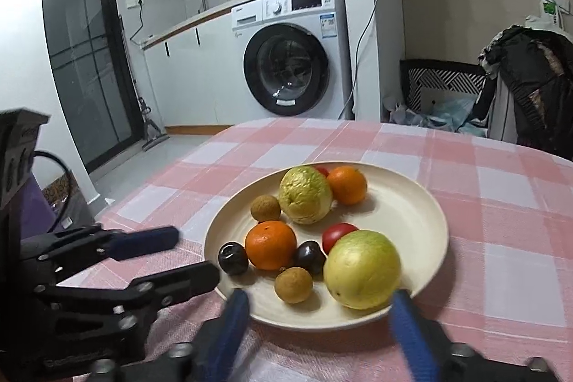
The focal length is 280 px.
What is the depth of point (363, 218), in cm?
24.9
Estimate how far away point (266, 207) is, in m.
0.25
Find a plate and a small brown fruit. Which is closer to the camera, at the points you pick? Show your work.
Plate: at (398, 207), depth: about 24.9 cm
Small brown fruit: at (293, 284), depth: about 17.6 cm
Comparison: 17.6 < 24.9
Closer: small brown fruit
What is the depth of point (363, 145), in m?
0.38
